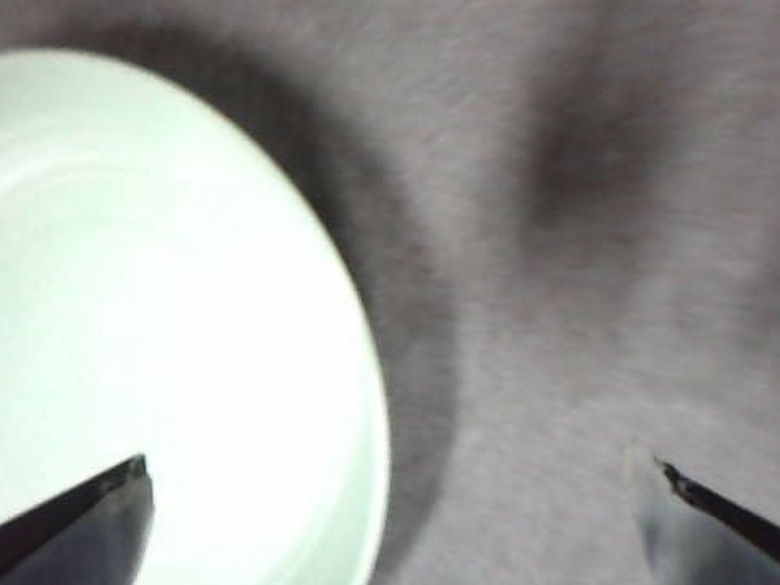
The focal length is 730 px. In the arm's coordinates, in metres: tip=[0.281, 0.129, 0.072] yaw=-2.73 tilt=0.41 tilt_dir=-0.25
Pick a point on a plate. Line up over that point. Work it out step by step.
Plate: pixel (104, 283)
Going straight down, the gripper lands at: (473, 402)
Error right in the image ≈ -0.113 m
Error up in the image ≈ 0.029 m
Image right, in the arm's axes = (cos(yaw), sin(yaw)) = (cos(-2.73), sin(-2.73)) = (-0.916, -0.400)
Image up, in the arm's axes = (-sin(yaw), cos(yaw)) = (0.400, -0.916)
Move = error right × image right + error up × image up = -0.113 × (-0.916, -0.400) + 0.029 × (0.400, -0.916) = (0.115, 0.019) m
Goal = tip + move = (0.281, 0.129) + (0.115, 0.019) = (0.396, 0.148) m
Distance to move = √(0.115² + 0.019²) = 0.117 m
Lined up before the move (within 0.02 m)? 0.117 ≥ 0.02, so no
